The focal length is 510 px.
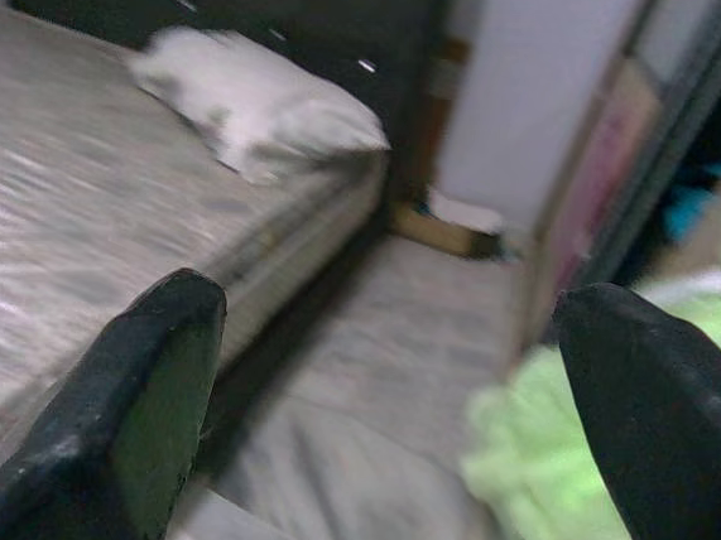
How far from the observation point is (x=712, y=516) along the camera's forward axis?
0.207 ft

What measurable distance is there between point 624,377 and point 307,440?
98.5cm

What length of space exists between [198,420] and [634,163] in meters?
0.926

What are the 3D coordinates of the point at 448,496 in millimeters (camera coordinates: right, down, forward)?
(166, 428, 970)

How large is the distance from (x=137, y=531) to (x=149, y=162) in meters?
0.978

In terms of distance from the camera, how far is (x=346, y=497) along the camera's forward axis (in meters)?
0.922

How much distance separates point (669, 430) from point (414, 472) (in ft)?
3.285

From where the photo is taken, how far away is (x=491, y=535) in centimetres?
88.0

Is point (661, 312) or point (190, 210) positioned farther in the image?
point (190, 210)

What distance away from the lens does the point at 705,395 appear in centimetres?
6.5

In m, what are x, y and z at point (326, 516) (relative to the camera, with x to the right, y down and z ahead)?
(-0.060, 0.429, 0.887)

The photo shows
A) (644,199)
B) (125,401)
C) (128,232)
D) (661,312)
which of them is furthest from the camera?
(644,199)

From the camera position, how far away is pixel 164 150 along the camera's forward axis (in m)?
1.001

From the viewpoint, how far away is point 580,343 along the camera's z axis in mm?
96

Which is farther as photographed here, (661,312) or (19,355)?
(19,355)

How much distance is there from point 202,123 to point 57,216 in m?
0.413

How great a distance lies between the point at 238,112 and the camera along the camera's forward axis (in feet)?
3.243

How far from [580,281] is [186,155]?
0.783 m

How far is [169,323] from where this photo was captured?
74 mm

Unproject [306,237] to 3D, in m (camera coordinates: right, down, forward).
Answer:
(-0.103, -0.060, 0.969)

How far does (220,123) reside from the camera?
3.322 ft

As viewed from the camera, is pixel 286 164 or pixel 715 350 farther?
pixel 286 164

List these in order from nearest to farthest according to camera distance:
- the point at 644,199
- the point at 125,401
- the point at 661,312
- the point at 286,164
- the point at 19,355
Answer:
the point at 125,401 → the point at 661,312 → the point at 19,355 → the point at 644,199 → the point at 286,164
